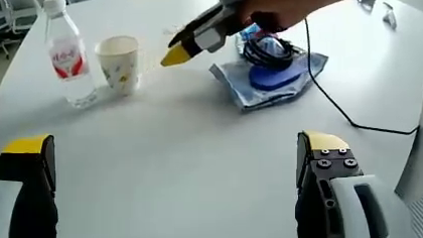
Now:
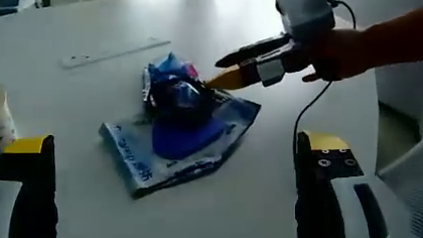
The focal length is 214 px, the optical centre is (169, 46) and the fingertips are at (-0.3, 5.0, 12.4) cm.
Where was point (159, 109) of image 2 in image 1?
[254, 57]
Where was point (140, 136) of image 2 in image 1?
[240, 74]
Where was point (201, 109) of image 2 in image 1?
[284, 58]
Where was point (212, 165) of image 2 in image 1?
[294, 95]
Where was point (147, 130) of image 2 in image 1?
[245, 70]
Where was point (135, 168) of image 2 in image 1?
[240, 93]
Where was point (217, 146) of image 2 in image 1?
[296, 83]
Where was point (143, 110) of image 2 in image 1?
[240, 57]
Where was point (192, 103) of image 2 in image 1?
[277, 53]
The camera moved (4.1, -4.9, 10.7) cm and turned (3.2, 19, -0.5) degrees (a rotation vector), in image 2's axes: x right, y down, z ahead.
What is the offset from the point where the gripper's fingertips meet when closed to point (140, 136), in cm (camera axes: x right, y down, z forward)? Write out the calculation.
Match in image 1: (240, 74)
Lens distortion: too large to triangulate
Estimated depth ≈ 26.5 cm
Right of the camera ≈ -3.8 cm
Down from the camera ≈ 12.0 cm
Offset = (right, down, depth) − fingertips = (-3.8, 12.0, 26.5) − (-0.3, 5.0, 12.4) = (-3.5, 7.0, 14.1) cm
Between the fingers? no
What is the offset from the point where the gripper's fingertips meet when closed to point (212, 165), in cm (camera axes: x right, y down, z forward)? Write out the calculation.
Match in image 1: (294, 95)
Lens distortion: too large to triangulate
Estimated depth ≈ 23.0 cm
Right of the camera ≈ 5.2 cm
Down from the camera ≈ 14.6 cm
Offset = (right, down, depth) − fingertips = (5.2, 14.6, 23.0) − (-0.3, 5.0, 12.4) = (5.5, 9.6, 10.6) cm
Between the fingers? no
